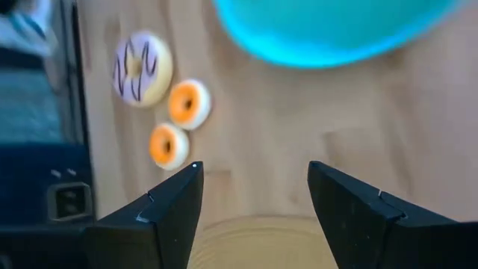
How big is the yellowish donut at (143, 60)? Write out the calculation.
Actual size ~ 8.0 cm
Edge pixels: (142, 31), (142, 106)
Size in the image = 106 - 31 = 75 px
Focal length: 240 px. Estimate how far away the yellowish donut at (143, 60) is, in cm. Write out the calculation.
Distance from the camera = focal length * actual size / size in the image = 240 * 8.0 / 75 = 25.6 cm
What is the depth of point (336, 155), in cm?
18.2
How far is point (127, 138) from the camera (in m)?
0.305
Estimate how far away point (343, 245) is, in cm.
8.2
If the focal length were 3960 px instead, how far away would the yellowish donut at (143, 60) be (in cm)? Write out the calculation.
Distance from the camera = focal length * actual size / size in the image = 3960 * 8.0 / 75 = 422.4 cm
